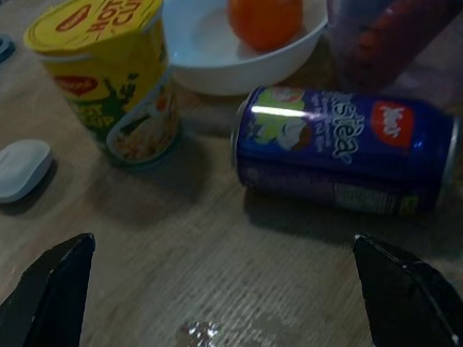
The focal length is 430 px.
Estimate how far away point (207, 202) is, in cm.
28.7
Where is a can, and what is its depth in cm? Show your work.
Location: (343, 149)
Edges: (231, 136), (454, 164)
Span in pixels = sqrt((454 - 231)^2 + (164 - 136)^2) = 225 px
Actual span ≈ 11.8 cm
Distance = focal length * actual span / span in pixels = 430 * 11.8 / 225 = 22.6 cm
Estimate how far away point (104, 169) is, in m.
0.335
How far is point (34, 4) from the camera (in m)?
0.627
